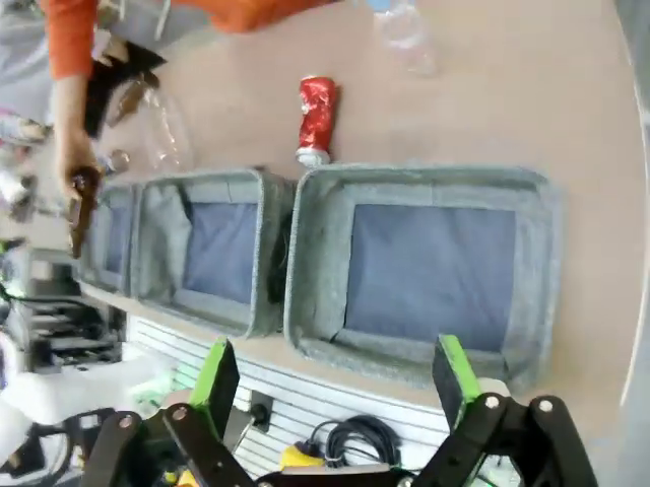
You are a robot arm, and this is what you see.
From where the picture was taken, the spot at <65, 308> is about 1942 mm away.
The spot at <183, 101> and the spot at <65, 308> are 1985 mm apart.
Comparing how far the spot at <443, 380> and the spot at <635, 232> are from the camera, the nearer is the spot at <443, 380>.
